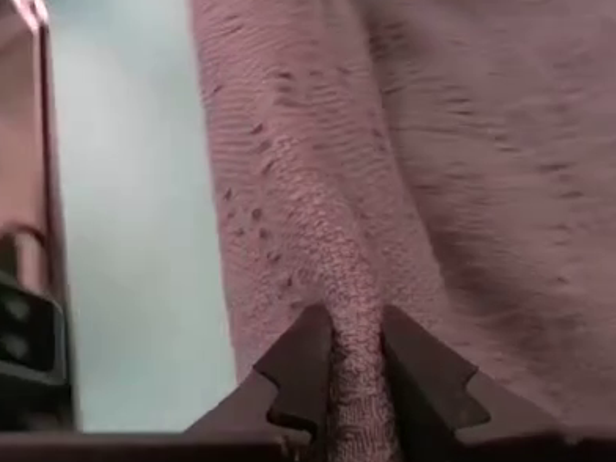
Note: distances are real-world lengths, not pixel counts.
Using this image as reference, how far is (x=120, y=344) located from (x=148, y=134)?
0.351 ft

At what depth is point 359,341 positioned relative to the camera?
0.301 feet

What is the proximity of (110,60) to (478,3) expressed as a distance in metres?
0.201

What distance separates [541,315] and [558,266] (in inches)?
0.65

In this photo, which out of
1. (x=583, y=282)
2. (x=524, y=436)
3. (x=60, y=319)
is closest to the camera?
(x=524, y=436)

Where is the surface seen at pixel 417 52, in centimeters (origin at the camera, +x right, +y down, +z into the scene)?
(4.5, -7.4, 21.6)

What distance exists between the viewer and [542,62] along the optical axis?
0.637 ft

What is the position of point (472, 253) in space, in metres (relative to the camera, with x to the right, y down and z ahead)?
(0.052, 0.007, 0.161)

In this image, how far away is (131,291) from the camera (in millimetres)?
199

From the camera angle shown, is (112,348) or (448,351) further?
(112,348)

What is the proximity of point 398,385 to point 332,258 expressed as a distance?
1.18 inches

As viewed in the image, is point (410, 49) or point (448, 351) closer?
point (448, 351)

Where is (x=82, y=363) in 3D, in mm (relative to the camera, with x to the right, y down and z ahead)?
(-85, 50, 189)

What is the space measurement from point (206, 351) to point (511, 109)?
13.9 cm

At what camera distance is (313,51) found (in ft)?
0.448

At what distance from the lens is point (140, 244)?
0.691ft

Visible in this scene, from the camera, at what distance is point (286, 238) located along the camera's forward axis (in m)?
0.109

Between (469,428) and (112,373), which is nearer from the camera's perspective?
(469,428)

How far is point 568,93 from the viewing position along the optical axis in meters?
0.185

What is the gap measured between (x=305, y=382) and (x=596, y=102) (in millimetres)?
162

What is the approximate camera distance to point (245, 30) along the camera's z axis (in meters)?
0.138

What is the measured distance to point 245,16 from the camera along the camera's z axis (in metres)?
0.140

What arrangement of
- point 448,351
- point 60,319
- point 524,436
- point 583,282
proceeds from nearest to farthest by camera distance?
point 524,436
point 448,351
point 583,282
point 60,319
